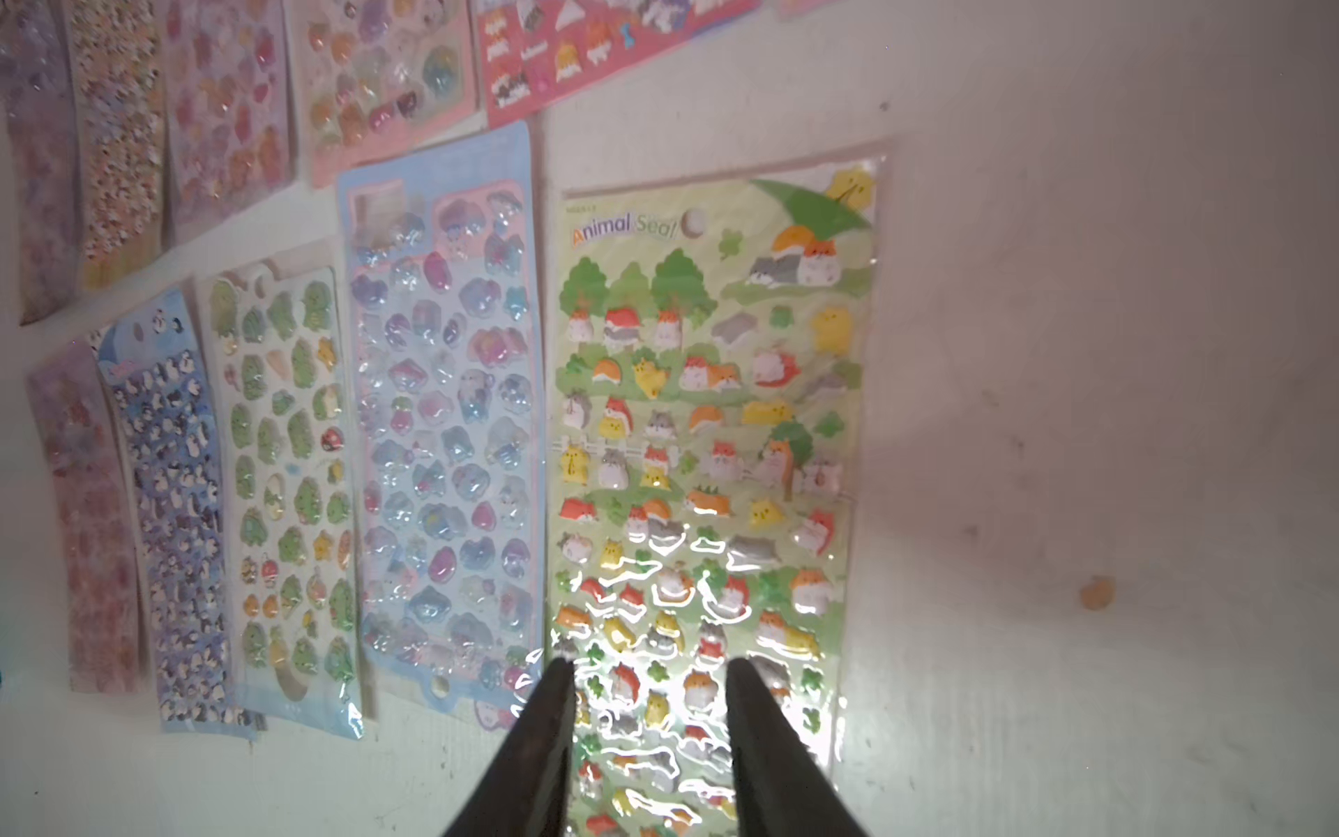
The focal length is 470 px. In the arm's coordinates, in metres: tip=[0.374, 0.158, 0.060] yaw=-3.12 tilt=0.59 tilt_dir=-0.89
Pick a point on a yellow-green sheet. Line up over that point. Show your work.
Yellow-green sheet: at (710, 434)
Going straight down, the gripper lands at: (715, 597)
Offset right in the picture ≈ -0.002 m
Offset up in the picture ≈ 0.046 m
Picture right, in the arm's axes = (cos(yaw), sin(yaw)) = (cos(-3.12), sin(-3.12)) = (-1.000, -0.022)
Picture up, in the arm's axes = (-sin(yaw), cos(yaw)) = (0.022, -1.000)
Move = offset right × picture right + offset up × picture up = -0.002 × (-1.000, -0.022) + 0.046 × (0.022, -1.000) = (0.003, -0.046) m
New position = tip + move = (0.374, 0.158) + (0.003, -0.046) = (0.377, 0.112) m
Distance to move = √(0.003² + (-0.046)²) = 0.046 m
Lined up before the move (within 0.02 m)? 0.046 ≥ 0.02, so no
